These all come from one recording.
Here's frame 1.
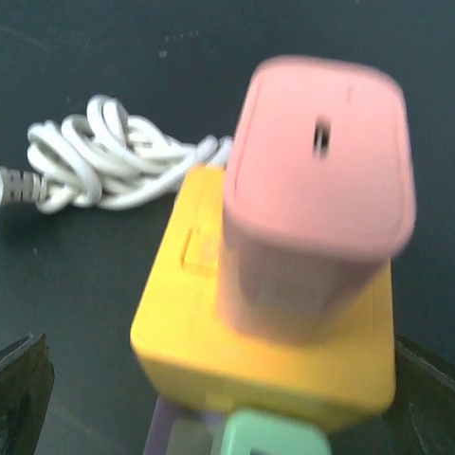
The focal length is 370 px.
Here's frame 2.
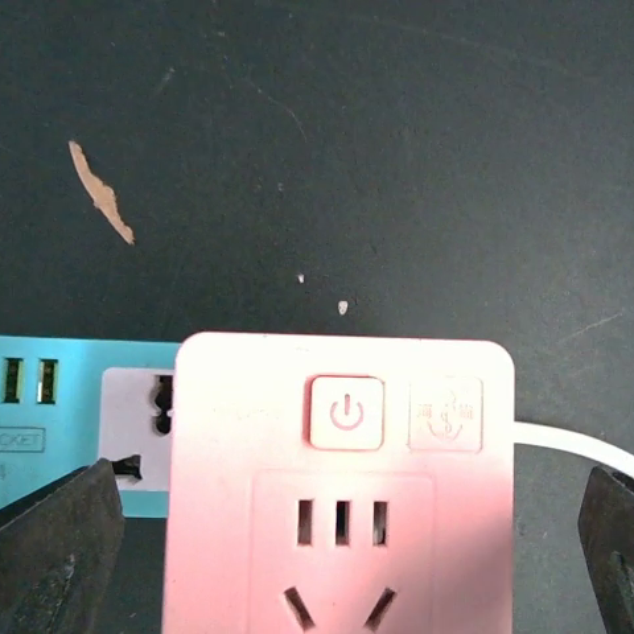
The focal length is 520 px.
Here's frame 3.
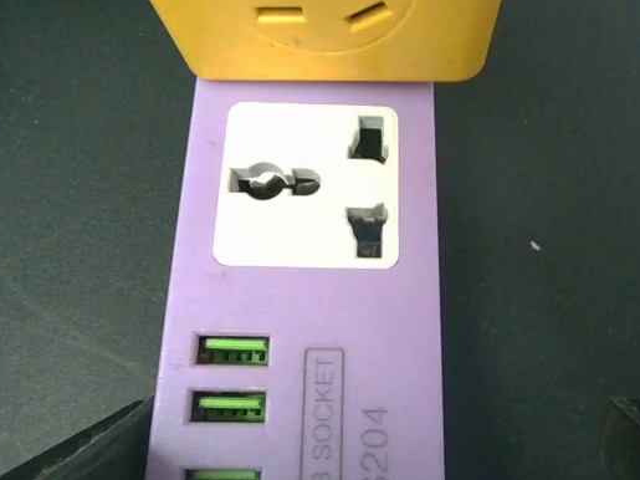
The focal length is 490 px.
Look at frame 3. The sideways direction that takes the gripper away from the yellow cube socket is right.
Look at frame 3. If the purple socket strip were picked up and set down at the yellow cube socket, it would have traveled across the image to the left.
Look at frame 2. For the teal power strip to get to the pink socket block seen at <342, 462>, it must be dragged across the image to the right.
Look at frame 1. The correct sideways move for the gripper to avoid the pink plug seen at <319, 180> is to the left.
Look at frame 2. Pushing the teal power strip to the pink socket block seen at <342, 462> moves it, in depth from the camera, closer
